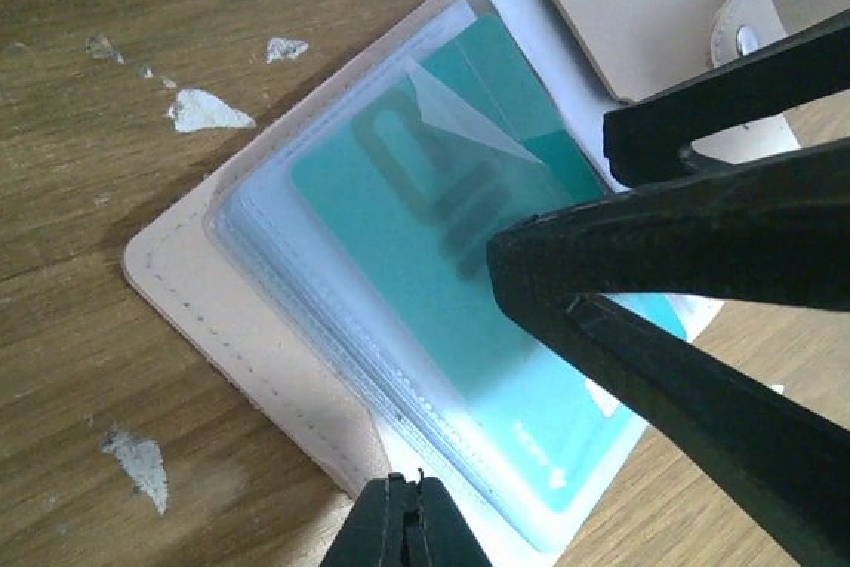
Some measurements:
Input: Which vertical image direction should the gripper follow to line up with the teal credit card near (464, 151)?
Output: Up.
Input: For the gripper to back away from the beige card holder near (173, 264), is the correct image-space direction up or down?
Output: Down.
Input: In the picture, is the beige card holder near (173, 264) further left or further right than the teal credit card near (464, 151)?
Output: Left.
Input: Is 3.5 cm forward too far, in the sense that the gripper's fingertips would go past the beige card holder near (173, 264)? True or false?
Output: True.
